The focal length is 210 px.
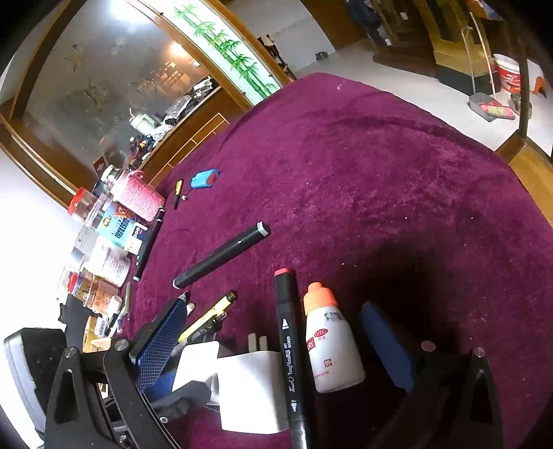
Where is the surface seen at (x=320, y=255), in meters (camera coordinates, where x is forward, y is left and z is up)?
(0.160, -0.037, -0.013)

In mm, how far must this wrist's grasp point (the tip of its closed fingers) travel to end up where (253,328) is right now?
51

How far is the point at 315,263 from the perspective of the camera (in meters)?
0.16

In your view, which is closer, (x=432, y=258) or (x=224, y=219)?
(x=432, y=258)

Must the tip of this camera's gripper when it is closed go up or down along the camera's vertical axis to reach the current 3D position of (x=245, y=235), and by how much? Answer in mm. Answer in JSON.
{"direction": "up", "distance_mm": 39}

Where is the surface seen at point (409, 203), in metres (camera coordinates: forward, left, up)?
(0.132, -0.100, 0.025)

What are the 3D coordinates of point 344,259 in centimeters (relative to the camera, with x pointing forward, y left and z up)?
(14.6, -5.1, -1.5)

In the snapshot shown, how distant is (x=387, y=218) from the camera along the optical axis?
14.0 cm

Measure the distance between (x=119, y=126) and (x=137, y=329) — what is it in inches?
52.89

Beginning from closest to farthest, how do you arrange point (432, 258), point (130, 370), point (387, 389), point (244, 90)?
point (130, 370)
point (387, 389)
point (432, 258)
point (244, 90)

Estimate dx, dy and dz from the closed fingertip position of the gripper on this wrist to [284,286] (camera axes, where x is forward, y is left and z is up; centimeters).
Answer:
(1.8, -0.7, 0.3)

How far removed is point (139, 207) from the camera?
1.442 ft

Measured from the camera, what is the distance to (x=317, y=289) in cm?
12.4

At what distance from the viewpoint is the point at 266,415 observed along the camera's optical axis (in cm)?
9.0

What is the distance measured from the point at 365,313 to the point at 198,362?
127 millimetres

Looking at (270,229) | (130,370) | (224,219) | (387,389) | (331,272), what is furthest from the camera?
(224,219)

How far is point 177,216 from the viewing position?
1.271 feet

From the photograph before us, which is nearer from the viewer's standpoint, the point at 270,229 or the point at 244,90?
the point at 270,229

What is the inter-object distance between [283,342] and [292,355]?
0.01 metres

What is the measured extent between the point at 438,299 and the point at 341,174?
0.461 feet

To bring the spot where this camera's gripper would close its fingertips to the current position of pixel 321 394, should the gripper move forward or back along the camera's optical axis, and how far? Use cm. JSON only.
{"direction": "back", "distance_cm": 2.7}

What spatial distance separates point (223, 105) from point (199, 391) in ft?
3.76

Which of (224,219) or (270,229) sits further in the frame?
(224,219)

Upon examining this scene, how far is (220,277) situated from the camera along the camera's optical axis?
21.5 centimetres

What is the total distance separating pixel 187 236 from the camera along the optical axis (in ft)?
1.02

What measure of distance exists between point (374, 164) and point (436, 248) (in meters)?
0.10

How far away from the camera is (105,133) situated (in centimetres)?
94.6
